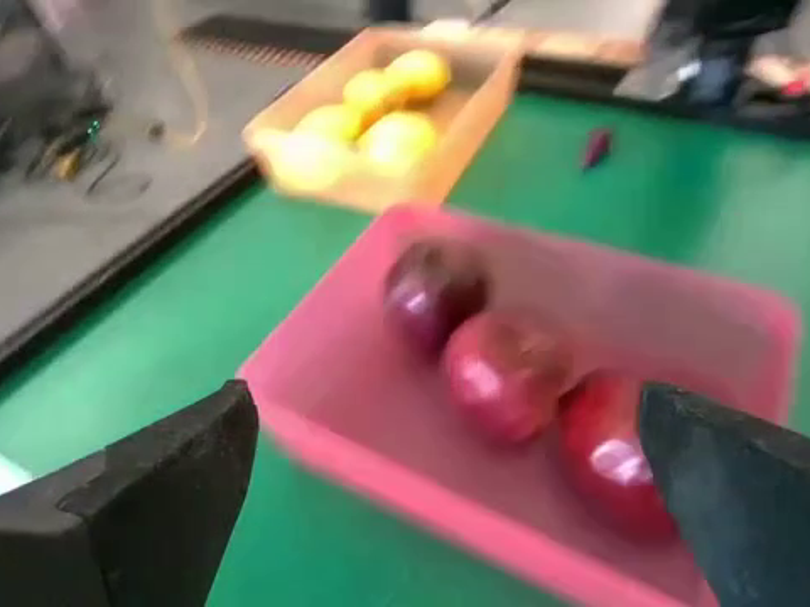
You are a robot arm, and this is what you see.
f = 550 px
Operator: If this photo were printed as a transparency, would the pink tray @ [672, 322] appear on the right or left when viewed face-up?
Robot: Right.
Operator: Starting from the centre of the picture, which direction leads away from the pink tray @ [672, 322], right or left?
Robot: Left.
